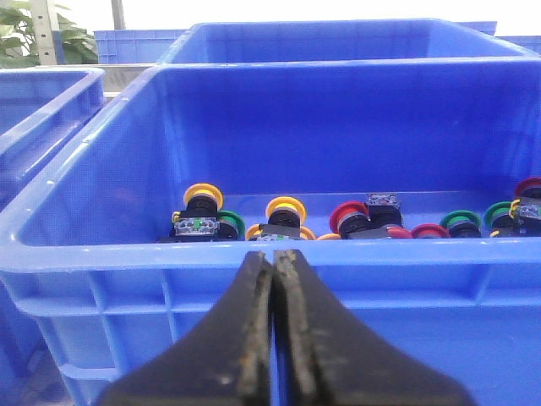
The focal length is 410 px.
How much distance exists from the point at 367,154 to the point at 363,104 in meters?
0.061

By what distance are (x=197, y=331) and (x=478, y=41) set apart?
610 millimetres

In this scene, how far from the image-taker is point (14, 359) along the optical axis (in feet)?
0.923

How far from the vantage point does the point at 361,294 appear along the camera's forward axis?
18.8 centimetres

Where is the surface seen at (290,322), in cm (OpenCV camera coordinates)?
(0.4, 2.9, 8.7)

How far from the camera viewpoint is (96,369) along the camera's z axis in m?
0.212

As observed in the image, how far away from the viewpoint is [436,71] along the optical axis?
0.442 m

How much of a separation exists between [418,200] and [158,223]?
0.299 metres

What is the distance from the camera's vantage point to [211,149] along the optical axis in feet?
1.575

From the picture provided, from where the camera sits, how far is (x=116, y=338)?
7.58 inches

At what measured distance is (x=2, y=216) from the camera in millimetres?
196

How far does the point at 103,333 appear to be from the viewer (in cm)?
19.7

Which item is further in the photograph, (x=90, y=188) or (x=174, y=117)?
(x=174, y=117)

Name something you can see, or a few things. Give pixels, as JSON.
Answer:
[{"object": "green plant", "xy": [19, 43]}, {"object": "blue crate", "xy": [110, 244]}]

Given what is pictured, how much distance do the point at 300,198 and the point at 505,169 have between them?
24.4 centimetres

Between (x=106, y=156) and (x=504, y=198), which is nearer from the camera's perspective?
(x=106, y=156)

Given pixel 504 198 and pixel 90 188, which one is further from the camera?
pixel 504 198

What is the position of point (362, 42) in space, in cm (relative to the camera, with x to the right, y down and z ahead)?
(15.9, -24.7, 72.8)
